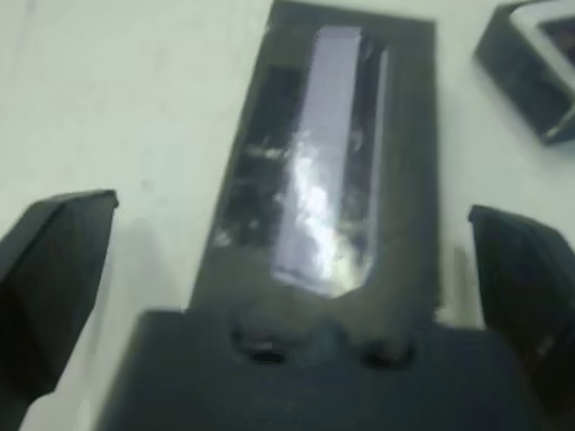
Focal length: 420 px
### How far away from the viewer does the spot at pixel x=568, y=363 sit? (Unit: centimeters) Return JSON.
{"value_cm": 7.1}

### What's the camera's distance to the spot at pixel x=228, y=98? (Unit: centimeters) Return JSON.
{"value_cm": 14.8}

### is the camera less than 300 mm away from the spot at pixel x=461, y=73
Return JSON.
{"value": true}

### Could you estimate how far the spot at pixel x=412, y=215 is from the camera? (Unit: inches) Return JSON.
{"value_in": 3.8}

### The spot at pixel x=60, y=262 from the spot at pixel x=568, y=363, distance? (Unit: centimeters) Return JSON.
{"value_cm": 9.7}

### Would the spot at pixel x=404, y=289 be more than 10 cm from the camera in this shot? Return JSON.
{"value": false}

